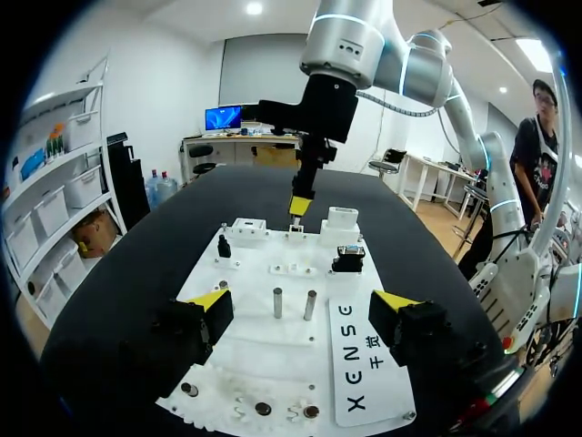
quick check: pixel <177, 166> or pixel <255, 95> closer to cam?
pixel <177, 166>
quick check: pixel <219, 220> or pixel <282, 176> closer to cam?
pixel <219, 220>
Give the depth of pixel <363, 144> relative to the camera. Measure in feet. A rough figure will do. Write numbers in words.
eight feet
does pixel <446, 158> exceed 14 feet in distance from the camera
Reply YES or NO.
NO
